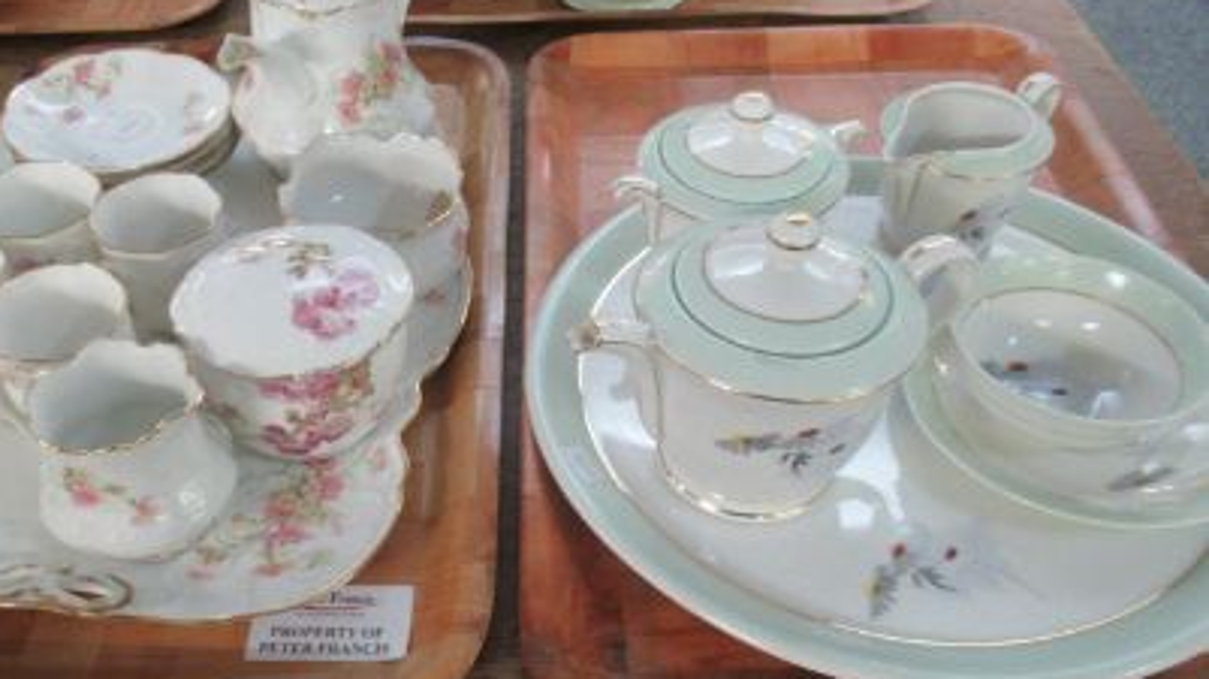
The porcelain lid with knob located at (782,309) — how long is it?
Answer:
It's about 12.3 centimeters long.
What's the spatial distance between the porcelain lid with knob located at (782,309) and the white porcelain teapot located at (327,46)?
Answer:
Looks like 30.6 centimeters.
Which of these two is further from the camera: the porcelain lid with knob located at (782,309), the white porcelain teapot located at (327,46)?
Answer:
That's the white porcelain teapot.
